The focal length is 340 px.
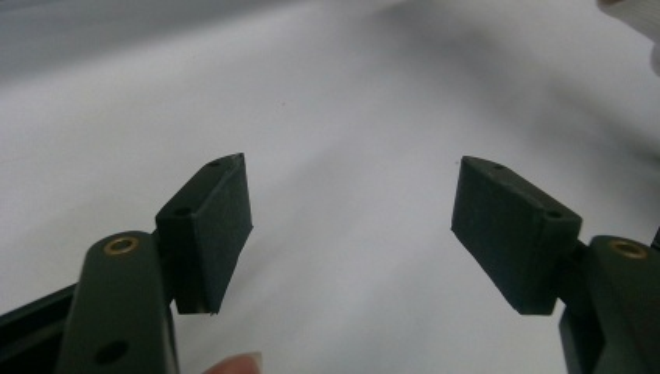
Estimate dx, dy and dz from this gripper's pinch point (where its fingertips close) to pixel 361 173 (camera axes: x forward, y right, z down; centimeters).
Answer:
(6.9, 1.2, -0.2)

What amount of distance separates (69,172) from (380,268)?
5.37 inches

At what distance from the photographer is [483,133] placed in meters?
0.221

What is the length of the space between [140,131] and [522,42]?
0.298m

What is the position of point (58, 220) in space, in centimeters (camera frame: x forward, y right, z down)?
(12.5, -10.1, 1.2)

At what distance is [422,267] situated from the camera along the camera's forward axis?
0.539ft

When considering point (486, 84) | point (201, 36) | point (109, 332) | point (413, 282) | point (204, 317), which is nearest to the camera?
point (109, 332)

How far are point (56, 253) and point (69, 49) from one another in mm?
97

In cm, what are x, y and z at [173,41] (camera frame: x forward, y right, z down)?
(17.5, -8.2, -7.6)

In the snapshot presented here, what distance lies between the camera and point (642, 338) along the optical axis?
4.8cm

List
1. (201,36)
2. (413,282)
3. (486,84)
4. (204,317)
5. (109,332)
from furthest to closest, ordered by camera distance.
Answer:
(486,84) > (201,36) > (413,282) > (204,317) > (109,332)

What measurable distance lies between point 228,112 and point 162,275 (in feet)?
0.382

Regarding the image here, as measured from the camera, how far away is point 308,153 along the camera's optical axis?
0.564 ft

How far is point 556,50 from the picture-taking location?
0.978 ft

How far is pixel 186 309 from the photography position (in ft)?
0.259

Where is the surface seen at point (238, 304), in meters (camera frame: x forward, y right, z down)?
(0.132, -0.036, 0.046)

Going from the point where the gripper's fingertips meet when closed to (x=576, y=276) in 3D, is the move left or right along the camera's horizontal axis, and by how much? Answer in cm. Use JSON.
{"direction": "right", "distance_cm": 4.6}

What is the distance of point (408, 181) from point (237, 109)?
0.097 metres

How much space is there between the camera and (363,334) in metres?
0.142

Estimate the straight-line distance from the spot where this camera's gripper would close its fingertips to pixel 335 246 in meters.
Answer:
0.057

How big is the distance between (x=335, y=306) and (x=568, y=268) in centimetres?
9.3

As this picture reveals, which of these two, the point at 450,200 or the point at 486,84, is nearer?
the point at 450,200

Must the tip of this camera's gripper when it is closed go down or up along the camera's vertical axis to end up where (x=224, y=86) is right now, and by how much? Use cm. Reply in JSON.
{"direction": "up", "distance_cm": 4.7}

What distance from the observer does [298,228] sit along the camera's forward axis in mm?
153

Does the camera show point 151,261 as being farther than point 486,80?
No

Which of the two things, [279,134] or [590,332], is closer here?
[590,332]

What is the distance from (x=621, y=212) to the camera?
0.231 meters
